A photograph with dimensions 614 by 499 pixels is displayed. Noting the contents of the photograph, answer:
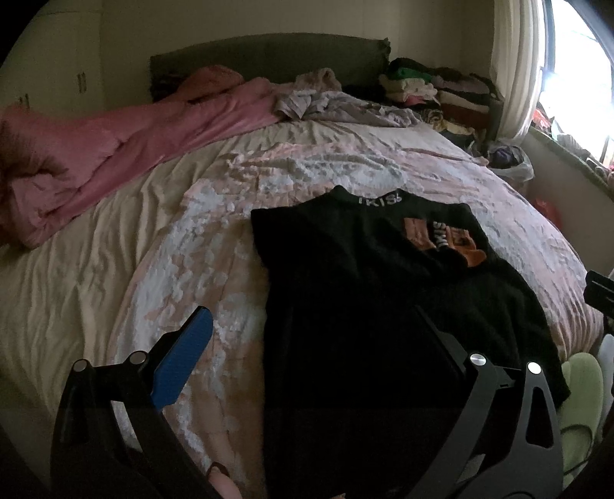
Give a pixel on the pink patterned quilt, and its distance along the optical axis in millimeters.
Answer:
(215,250), 322 millimeters

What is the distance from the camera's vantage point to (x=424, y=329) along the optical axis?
0.09 meters

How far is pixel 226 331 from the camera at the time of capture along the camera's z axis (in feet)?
0.74

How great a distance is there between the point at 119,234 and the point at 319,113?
91.9cm

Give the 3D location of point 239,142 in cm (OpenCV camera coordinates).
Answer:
(-22.5, -34.4, 72.1)

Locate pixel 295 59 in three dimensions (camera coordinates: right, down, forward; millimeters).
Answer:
(-91, -1494, 1476)

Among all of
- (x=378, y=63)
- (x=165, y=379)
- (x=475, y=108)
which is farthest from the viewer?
(x=378, y=63)

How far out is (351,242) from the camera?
0.996ft

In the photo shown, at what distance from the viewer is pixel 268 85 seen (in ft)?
4.51

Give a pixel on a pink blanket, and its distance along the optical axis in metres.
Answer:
[127,142], 0.573 metres

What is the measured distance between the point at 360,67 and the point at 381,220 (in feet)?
6.41

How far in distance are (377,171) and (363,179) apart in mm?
67

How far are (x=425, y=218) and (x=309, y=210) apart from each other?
200 millimetres

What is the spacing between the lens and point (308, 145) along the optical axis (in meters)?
0.67

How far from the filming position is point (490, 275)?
274mm

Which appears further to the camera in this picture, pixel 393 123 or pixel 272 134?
pixel 393 123

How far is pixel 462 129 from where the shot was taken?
4.533ft

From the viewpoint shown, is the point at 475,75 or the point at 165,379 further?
the point at 475,75

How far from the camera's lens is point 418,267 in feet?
0.92
